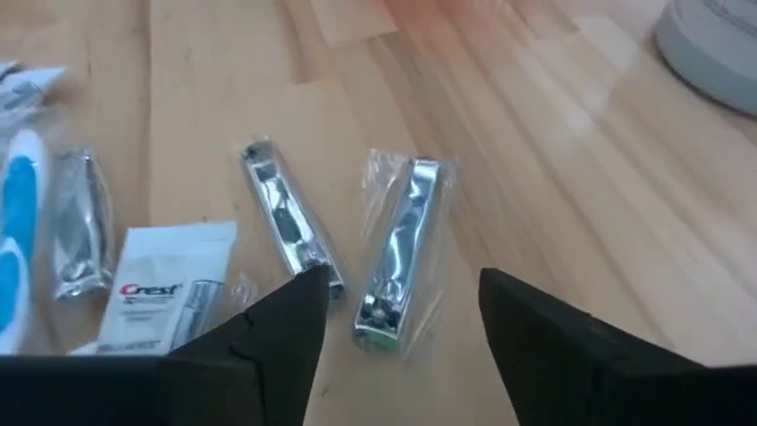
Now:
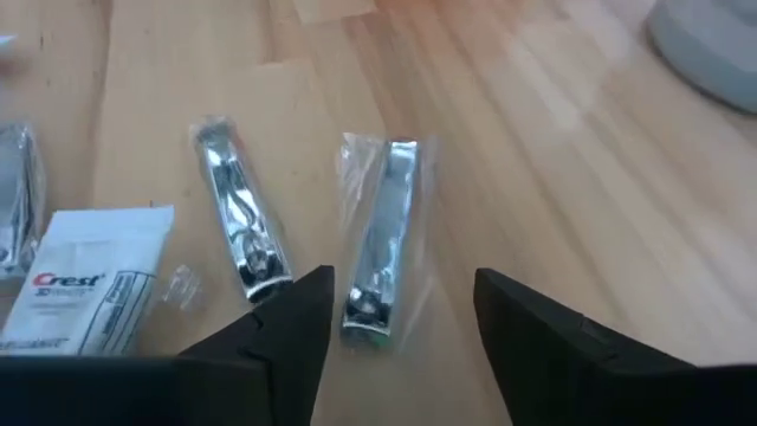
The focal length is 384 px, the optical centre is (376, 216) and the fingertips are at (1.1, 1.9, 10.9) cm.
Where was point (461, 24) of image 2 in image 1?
[477, 39]
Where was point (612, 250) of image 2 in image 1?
[630, 249]
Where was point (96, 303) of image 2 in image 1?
[178, 309]
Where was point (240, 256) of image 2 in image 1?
[296, 263]
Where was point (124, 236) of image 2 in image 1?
[194, 249]
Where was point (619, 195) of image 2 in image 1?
[633, 197]
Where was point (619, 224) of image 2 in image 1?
[635, 224]
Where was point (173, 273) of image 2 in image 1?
[235, 281]
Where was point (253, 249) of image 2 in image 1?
[307, 257]
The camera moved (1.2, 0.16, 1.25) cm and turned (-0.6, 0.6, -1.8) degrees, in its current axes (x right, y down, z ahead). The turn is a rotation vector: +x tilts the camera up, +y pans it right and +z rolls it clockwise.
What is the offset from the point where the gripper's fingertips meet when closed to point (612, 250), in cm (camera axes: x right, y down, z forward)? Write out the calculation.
Match in image 1: (630, 249)
Lens distortion: small
Corrected for the turn = (630, 249) rotated by (0.6, -0.6, 1.8) degrees = (623, 253)
Disparity in x = 623 - 612 = 11 px
Pixels from centre = 623 - 376 = 247 px
Depth = (focal length · move right - pixels from centre · move ahead) / disparity = (384 · 1.2 - 247 · 1.25) / 11 = (460.8 - 308.75) / 11 = 152.05 / 11 = 13.8 cm
Right of the camera = (x - centre x) · depth / focal length = (612 - 376) · 13.8 / 384 = 8.5 cm
Down from the camera = (y - centre y) · depth / focal length = (250 - 216) · 13.8 / 384 = 1.2 cm
Offset = (right, down, depth) - fingertips = (8.5, 1.2, 13.8) - (1.1, 1.9, 10.9) = (7.4, -0.7, 2.9) cm
Would the fingertips close on that exact spot? no
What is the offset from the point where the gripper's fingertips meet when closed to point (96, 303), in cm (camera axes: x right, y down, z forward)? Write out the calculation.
Match in image 1: (178, 309)
Lens distortion: small
Corrected for the turn = (178, 309) rotated by (0.6, -0.6, 1.8) degrees = (171, 299)
Disparity in x = 171 - 96 = 75 px
Pixels from centre = 171 - 376 = -205 px
Depth = (focal length · move right - pixels from centre · move ahead) / disparity = (384 · 1.2 - (-205) · 1.25) / 75 = (460.8 - (-256.25)) / 75 = 717.05 / 75 = 9.6 cm
Right of the camera = (x - centre x) · depth / focal length = (96 - 376) · 9.6 / 384 = -7.0 cm
Down from the camera = (y - centre y) · depth / focal length = (303 - 216) · 9.6 / 384 = 2.2 cm
Offset = (right, down, depth) - fingertips = (-7.0, 2.2, 9.6) - (1.1, 1.9, 10.9) = (-8.1, 0.3, -1.3) cm
Would the fingertips close on that exact spot? no
